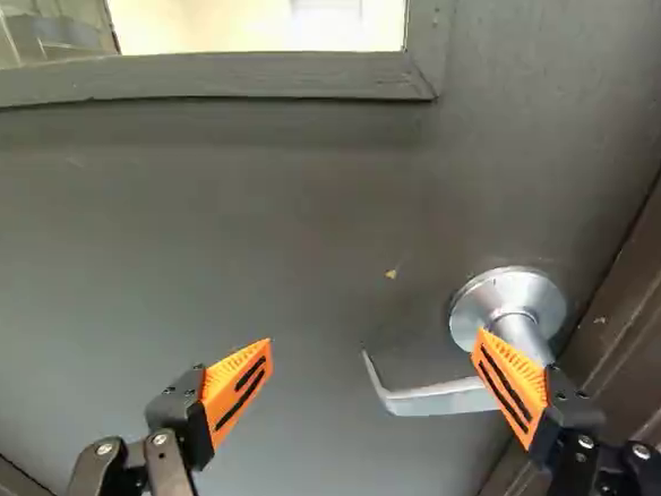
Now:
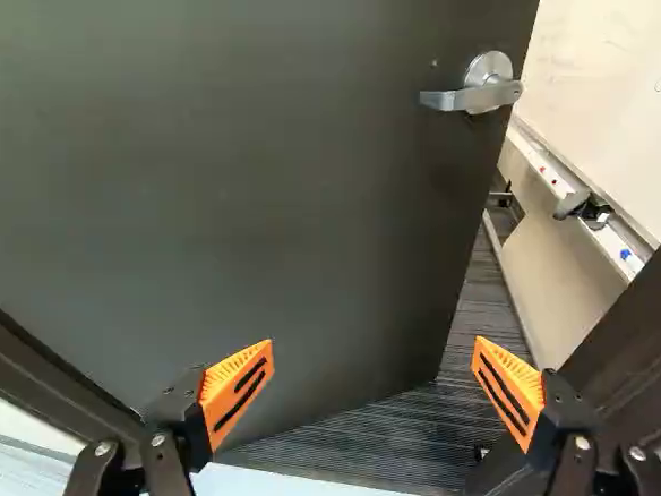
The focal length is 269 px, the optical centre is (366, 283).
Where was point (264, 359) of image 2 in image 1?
on the gripper
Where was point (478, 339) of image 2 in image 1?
moved
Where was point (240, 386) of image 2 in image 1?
on the gripper
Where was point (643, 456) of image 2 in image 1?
on the gripper
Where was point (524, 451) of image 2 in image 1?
on the gripper
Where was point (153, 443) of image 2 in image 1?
on the gripper
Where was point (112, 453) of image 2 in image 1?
on the gripper
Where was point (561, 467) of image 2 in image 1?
on the gripper
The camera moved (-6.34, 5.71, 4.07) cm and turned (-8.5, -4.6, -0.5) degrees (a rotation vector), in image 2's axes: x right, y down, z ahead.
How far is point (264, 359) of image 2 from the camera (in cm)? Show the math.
Match in image 1: it moves with the camera, so can't triangulate
Estimated depth ≈ 17.1 cm
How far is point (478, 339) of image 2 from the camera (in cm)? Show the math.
Match in image 1: it moved, so can't triangulate
Estimated depth ≈ 17.8 cm
